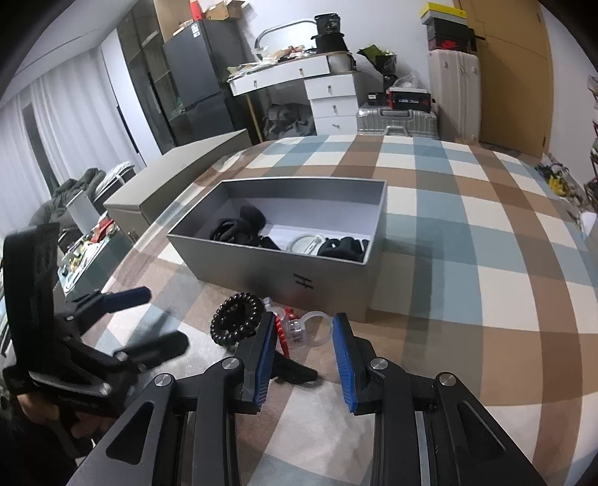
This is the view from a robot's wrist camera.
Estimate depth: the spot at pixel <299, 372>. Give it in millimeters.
137 millimeters or so.
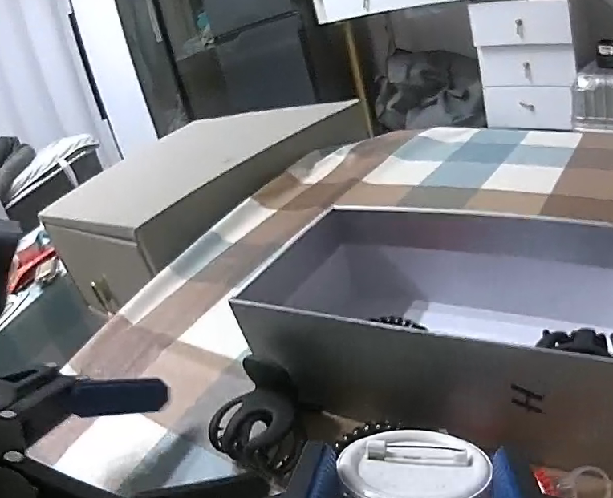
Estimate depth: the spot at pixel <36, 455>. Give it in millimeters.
275 millimeters or so.
